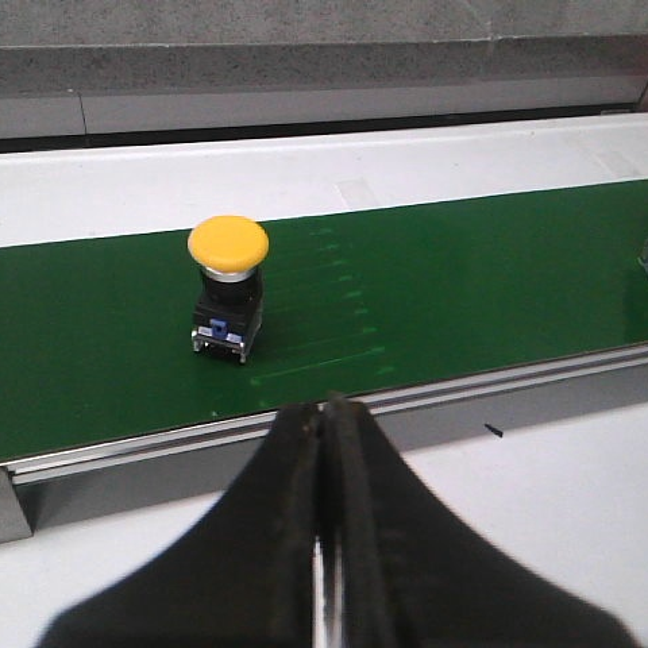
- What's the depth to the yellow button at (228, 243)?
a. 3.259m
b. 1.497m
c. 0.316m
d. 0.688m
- c
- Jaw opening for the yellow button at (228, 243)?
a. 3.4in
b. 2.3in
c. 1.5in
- c
